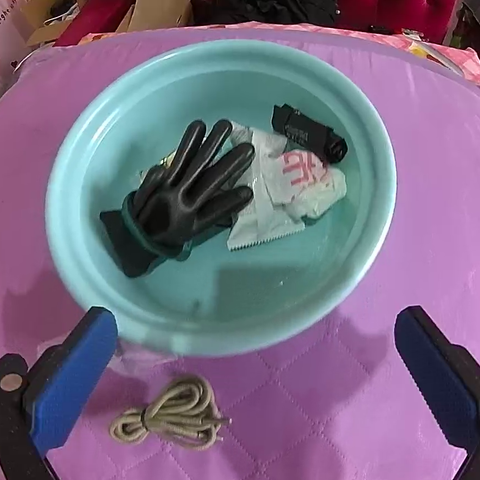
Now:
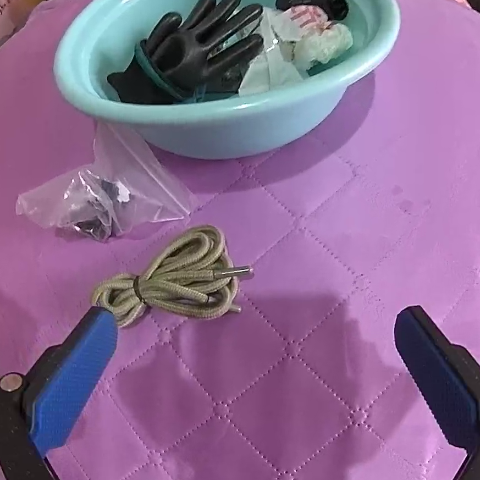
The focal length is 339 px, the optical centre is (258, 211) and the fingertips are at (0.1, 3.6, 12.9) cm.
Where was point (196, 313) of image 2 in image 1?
[188, 446]
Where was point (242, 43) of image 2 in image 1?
[230, 196]
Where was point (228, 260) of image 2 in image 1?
[214, 408]
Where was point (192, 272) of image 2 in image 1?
[186, 418]
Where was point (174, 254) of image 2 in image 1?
[171, 399]
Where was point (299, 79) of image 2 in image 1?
[290, 224]
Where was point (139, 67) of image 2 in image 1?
[127, 230]
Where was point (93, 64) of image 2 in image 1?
[83, 203]
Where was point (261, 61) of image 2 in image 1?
[250, 213]
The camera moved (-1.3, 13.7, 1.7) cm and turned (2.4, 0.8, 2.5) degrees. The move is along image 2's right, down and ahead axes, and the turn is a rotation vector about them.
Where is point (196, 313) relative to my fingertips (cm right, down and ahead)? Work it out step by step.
Match in image 1: (188, 446)
Lens distortion: too large to triangulate
Estimated depth ≈ 19.2 cm
Right of the camera ≈ -3.7 cm
Down from the camera ≈ 6.1 cm
From the fingertips = (right, down, depth) - fingertips = (-3.7, 6.1, 19.2) - (0.1, 3.6, 12.9) = (-3.8, 2.5, 6.3) cm
If I closed now, would that point be between the fingertips? no
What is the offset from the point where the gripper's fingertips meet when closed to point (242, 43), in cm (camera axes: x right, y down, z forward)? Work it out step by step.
Match in image 1: (230, 196)
Lens distortion: too large to triangulate
Estimated depth ≈ 25.0 cm
Right of the camera ≈ -1.3 cm
Down from the camera ≈ -13.6 cm
From the fingertips = (right, down, depth) - fingertips = (-1.3, -13.6, 25.0) - (0.1, 3.6, 12.9) = (-1.4, -17.2, 12.1) cm
If I closed now, would that point be between the fingertips? no
